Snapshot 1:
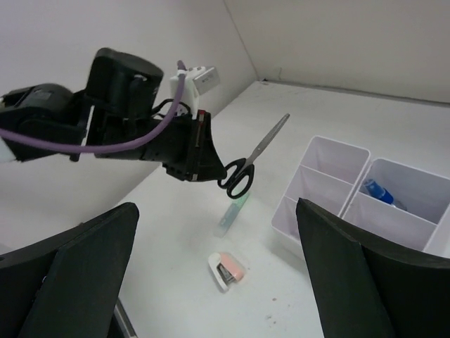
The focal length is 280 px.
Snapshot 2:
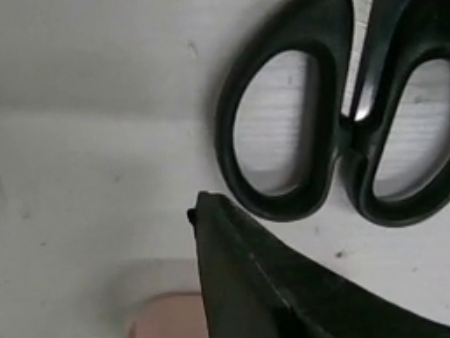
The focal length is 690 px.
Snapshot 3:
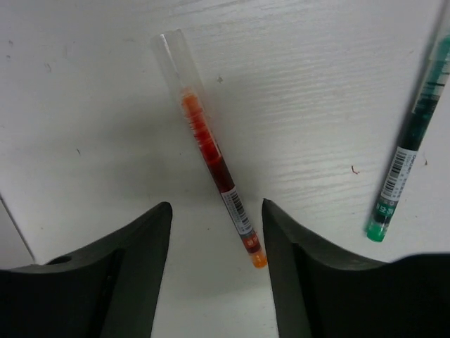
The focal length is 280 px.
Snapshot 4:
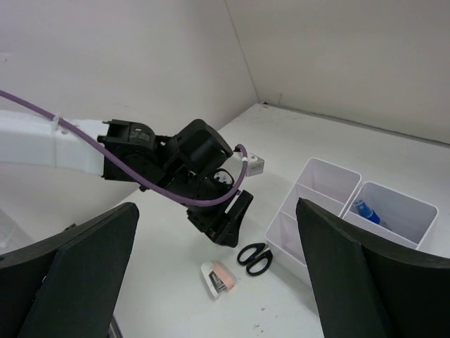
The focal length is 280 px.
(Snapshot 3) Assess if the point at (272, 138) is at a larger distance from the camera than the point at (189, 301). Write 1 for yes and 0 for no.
0
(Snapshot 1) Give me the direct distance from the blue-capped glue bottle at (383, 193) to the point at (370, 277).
31.8 cm
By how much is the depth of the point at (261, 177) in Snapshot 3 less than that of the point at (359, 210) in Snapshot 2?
2.4 cm
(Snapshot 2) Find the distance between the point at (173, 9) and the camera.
15.5 cm
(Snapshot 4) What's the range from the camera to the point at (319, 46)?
68.4 cm
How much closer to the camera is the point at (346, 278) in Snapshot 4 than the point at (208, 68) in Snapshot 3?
4.8 cm
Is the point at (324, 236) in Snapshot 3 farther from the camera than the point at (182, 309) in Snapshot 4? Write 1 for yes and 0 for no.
0
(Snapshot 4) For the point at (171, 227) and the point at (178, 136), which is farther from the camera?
the point at (171, 227)
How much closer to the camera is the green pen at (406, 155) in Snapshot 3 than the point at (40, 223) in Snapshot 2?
3.5 cm
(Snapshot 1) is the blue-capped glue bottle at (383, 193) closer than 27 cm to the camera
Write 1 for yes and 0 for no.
0
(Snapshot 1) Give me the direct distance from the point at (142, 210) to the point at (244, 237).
31.7 cm
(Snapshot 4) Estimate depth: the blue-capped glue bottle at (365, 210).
38.1 cm
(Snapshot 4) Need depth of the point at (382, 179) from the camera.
55.3 cm
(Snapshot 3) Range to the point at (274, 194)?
16.2 cm
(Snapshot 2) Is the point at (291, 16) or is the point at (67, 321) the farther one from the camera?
the point at (67, 321)
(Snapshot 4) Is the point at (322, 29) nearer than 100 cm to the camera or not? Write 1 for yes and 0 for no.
1
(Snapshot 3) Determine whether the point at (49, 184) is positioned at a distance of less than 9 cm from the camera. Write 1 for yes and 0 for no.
0
